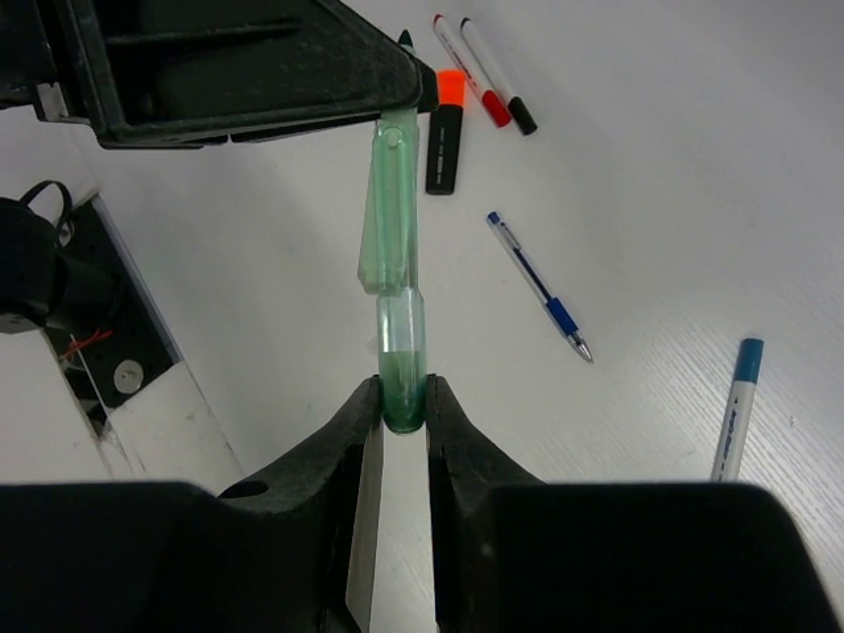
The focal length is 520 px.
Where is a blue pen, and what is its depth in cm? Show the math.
Pixel: (551, 303)
Edge pixels: (491, 212), (591, 362)
Apparent size = sqrt((591 - 491)^2 + (362 - 212)^2) = 180 px
Real size ≈ 13.6 cm
Depth = focal length * real size / apparent size = 520 * 13.6 / 180 = 39.3 cm
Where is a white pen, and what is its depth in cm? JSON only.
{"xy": [740, 405], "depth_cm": 33.7}
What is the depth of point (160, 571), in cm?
3.1
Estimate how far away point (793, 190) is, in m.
0.362
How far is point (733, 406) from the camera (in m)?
0.340
